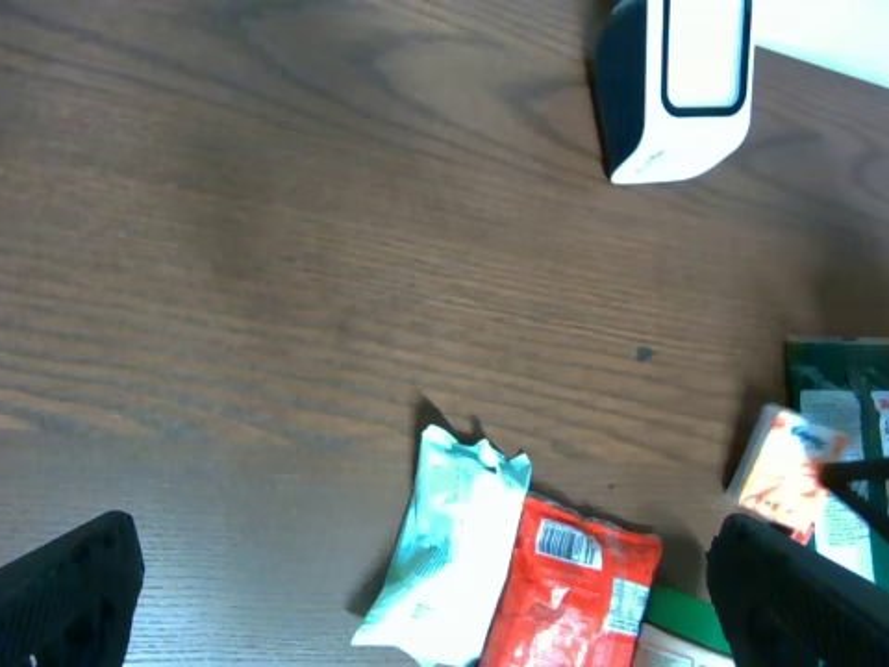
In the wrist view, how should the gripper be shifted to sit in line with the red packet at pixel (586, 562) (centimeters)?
right: 10.1, down: 21.2
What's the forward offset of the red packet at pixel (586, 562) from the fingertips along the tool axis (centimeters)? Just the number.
19.5
